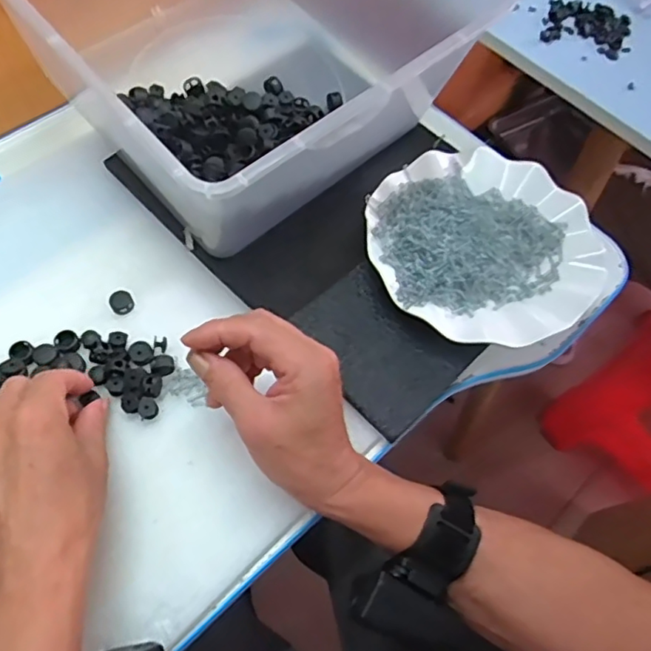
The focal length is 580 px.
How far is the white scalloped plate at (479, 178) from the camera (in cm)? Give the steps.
Edges: (366, 250), (604, 250)
Real size: about 19.1 cm
Size in pixels = 604 - 366 = 238 px
Distance from the camera = focal length * real size / size in pixels = 580 * 19.1 / 238 = 46.5 cm
